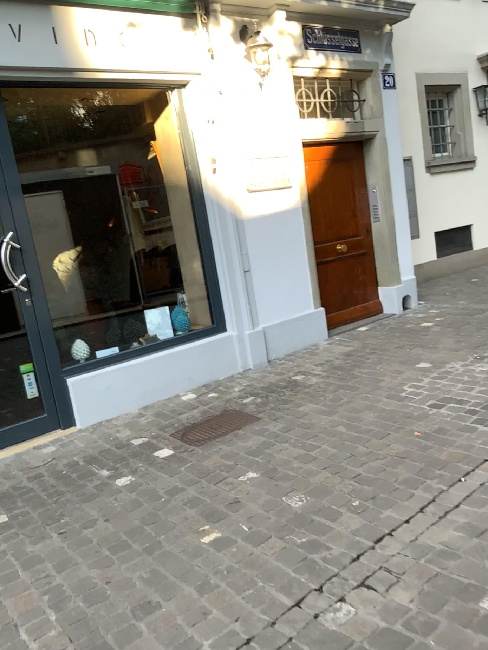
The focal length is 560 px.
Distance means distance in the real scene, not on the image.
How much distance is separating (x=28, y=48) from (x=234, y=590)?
3.39 m

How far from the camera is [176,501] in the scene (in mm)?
2692

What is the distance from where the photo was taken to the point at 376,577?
194 centimetres

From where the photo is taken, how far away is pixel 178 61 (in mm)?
4220

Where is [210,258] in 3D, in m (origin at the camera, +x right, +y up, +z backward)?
(-0.28, 0.56, -4.71)

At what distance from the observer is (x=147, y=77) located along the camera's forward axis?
4116 millimetres

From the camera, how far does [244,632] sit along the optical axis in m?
1.80

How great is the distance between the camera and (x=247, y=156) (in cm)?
465

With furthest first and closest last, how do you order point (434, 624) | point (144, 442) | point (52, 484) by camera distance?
point (144, 442) → point (52, 484) → point (434, 624)

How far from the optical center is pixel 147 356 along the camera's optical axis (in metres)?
4.28

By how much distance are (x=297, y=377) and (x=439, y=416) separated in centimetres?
130

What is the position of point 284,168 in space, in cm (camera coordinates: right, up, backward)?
(35, 136, -490)

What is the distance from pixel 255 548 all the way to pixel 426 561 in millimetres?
649

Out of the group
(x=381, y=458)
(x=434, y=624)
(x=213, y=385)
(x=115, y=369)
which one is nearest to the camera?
(x=434, y=624)

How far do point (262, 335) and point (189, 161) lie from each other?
1.60 metres

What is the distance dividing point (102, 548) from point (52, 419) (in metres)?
1.84

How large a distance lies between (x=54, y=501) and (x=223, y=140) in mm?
2998

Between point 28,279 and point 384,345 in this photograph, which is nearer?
point 28,279

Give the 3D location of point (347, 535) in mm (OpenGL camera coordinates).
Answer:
(405, -824, -2209)

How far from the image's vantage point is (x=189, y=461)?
122 inches

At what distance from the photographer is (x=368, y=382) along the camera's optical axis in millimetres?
3858

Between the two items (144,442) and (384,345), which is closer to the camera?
(144,442)
